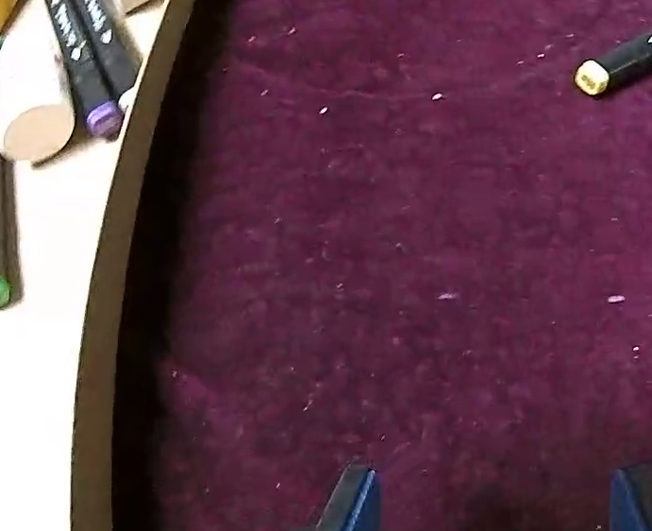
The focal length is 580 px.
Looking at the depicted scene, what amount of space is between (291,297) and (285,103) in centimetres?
8.4

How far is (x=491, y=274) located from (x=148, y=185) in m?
0.137

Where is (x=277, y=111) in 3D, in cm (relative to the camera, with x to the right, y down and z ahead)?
(-2.2, -6.3, 23.3)

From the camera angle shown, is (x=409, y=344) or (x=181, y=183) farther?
(x=181, y=183)

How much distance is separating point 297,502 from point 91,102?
17.4cm

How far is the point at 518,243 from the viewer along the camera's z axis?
0.201 metres

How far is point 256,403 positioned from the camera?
7.34 inches

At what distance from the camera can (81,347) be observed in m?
0.161

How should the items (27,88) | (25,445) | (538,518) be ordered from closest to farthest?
(538,518) < (25,445) < (27,88)

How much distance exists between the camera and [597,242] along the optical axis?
0.654 ft

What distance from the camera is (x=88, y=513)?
0.502 feet

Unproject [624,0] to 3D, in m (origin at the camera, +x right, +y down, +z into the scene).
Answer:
(0.145, -0.146, 0.254)

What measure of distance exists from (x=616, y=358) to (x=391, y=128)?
0.123 meters

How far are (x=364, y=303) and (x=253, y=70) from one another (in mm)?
118

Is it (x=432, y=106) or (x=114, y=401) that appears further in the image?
(x=432, y=106)

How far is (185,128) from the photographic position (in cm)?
23.3

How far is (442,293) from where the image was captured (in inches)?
7.73

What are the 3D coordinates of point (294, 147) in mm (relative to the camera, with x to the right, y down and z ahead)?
(-13, -46, 225)

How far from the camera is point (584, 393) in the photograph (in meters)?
0.178

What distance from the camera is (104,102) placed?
221mm

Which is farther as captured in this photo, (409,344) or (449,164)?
(449,164)

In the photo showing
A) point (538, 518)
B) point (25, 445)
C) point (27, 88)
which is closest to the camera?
point (538, 518)

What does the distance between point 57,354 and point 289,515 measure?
102mm
